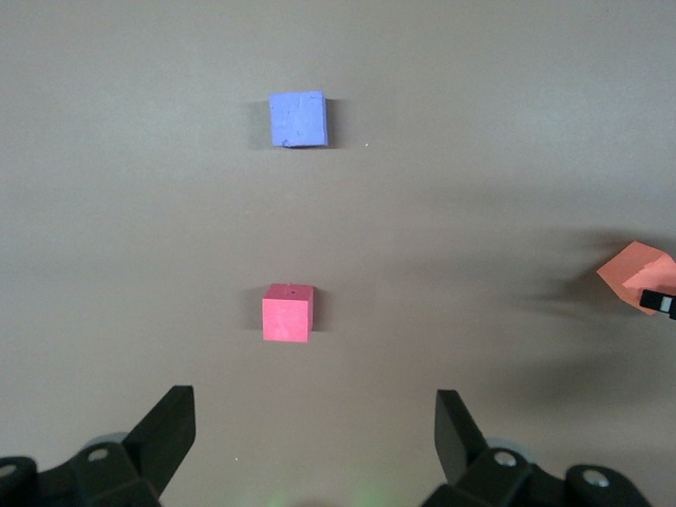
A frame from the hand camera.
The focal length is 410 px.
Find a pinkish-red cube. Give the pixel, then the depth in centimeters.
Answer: (x=288, y=314), 53.2 centimeters
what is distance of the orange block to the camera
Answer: 50.0 centimeters
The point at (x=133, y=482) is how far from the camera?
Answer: 9.1 centimeters
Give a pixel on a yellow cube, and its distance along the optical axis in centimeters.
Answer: I'd need a view that shows the yellow cube, and this one doesn't.
